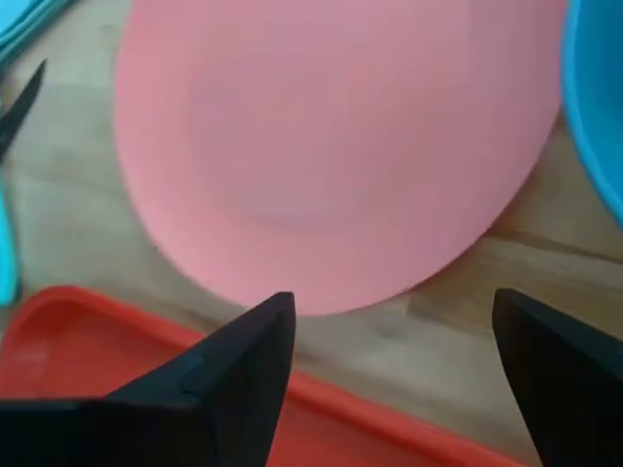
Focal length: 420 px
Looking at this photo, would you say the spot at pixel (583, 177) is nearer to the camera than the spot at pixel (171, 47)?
Yep.
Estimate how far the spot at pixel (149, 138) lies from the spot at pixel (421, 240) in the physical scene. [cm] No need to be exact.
19 centimetres.
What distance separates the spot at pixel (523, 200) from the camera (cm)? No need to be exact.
18 centimetres.
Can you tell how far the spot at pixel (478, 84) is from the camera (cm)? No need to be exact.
19 centimetres.
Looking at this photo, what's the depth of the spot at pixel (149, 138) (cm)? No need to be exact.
28 centimetres.
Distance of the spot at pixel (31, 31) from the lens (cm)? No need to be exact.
34 centimetres.
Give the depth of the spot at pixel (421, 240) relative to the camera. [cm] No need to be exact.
19 centimetres.
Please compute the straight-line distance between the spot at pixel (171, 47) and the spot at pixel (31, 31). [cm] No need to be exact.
14 centimetres.
